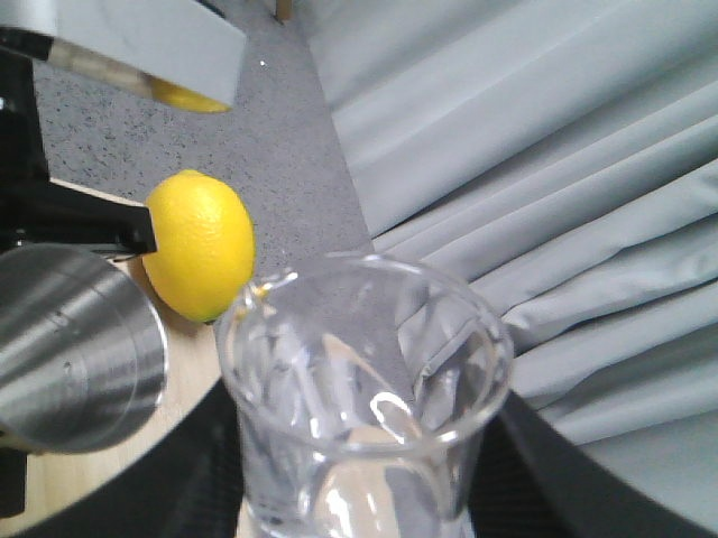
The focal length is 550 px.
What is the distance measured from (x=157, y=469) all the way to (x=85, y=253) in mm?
74

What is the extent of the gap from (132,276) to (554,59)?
0.484m

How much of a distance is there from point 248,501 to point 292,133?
0.580 m

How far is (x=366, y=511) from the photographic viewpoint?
100mm

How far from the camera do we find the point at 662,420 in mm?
495

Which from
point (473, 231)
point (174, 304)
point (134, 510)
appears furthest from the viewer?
point (473, 231)

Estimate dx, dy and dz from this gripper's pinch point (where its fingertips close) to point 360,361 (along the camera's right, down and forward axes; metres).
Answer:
(-0.001, -0.009, 0.003)

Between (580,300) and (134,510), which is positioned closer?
(134,510)

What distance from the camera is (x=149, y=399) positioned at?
0.131m

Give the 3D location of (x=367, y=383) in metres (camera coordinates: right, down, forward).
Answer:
(0.001, 0.028, 0.123)

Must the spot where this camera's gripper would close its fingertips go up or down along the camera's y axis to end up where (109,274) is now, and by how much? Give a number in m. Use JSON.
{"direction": "up", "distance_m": 0.028}

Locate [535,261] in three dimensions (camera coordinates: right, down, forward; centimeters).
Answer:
(17.8, 0.5, 56.7)

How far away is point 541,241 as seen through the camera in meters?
0.588

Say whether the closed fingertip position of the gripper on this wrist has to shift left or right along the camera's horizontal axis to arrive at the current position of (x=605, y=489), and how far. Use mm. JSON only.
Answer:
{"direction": "right", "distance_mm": 29}

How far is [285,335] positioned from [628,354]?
0.477 meters

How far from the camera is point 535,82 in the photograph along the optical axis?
0.598 m

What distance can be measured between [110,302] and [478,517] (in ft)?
0.348

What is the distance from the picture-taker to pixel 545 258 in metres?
0.560

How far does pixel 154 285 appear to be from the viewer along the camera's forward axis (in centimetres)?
30.6

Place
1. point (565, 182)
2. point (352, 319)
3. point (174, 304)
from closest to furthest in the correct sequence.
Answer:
1. point (352, 319)
2. point (174, 304)
3. point (565, 182)

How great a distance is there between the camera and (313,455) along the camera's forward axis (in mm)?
84

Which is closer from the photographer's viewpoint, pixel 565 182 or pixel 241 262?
pixel 241 262

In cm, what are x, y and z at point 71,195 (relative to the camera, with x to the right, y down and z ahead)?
(-9.2, -1.9, 17.5)

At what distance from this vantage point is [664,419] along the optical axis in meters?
0.494

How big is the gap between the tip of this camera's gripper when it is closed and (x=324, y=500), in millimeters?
24

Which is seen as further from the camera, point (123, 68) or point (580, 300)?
point (580, 300)

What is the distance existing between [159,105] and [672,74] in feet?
1.632
